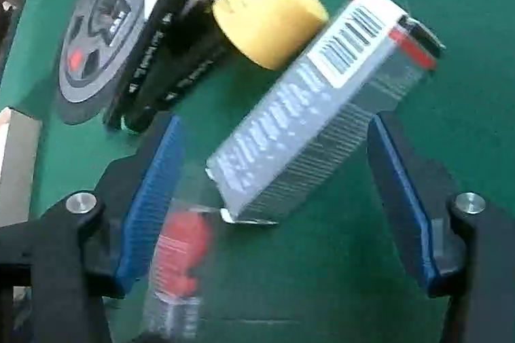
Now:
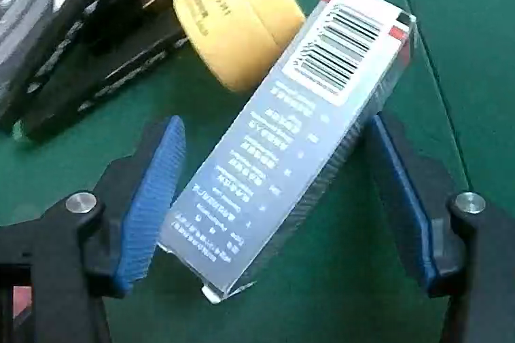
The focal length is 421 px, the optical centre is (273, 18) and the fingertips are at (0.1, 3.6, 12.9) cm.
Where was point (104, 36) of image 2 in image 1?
[180, 40]
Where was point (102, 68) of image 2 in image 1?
[183, 65]
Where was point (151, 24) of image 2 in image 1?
[212, 27]
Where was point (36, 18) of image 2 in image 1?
[136, 37]
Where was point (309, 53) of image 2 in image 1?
[328, 45]
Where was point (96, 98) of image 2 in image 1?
[178, 88]
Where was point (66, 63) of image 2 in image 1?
[156, 65]
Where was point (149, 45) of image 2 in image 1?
[212, 42]
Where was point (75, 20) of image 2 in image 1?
[156, 32]
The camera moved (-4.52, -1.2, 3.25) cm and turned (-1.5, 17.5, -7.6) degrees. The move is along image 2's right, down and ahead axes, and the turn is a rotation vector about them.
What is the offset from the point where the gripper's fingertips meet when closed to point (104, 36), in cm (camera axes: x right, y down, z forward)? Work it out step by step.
Match in image 1: (180, 40)
Lens distortion: too large to triangulate
Depth by eye ≈ 16.7 cm
Right of the camera ≈ -7.1 cm
Down from the camera ≈ 0.7 cm
From the fingertips = (right, down, depth) − fingertips = (-7.1, 0.7, 16.7) − (0.1, 3.6, 12.9) = (-7.2, -2.9, 3.8) cm
Between the fingers? no
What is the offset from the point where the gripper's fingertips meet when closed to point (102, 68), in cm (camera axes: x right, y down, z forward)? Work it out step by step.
Match in image 1: (183, 65)
Lens distortion: too large to triangulate
Depth by eye ≈ 16.4 cm
Right of the camera ≈ -7.1 cm
Down from the camera ≈ 2.1 cm
From the fingertips = (right, down, depth) − fingertips = (-7.1, 2.1, 16.4) − (0.1, 3.6, 12.9) = (-7.2, -1.5, 3.5) cm
Between the fingers? no
